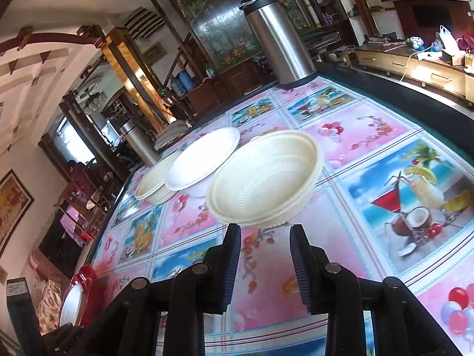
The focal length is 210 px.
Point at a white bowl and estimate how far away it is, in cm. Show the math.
Location: (203, 160)
Edge pixels: (165, 187), (237, 129)
Size in the image = sqrt((237 - 165)^2 + (187 - 129)^2) = 92 px
True size ≈ 15.2 cm
Distance from the camera = focal length * true size / size in the image = 210 * 15.2 / 92 = 34.7 cm
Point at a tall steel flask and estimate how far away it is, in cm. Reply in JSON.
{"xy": [280, 43], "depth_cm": 47.5}
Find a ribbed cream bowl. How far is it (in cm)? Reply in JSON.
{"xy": [264, 180], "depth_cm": 29.1}
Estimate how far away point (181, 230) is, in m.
0.29
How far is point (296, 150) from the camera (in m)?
0.26
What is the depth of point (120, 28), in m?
2.17
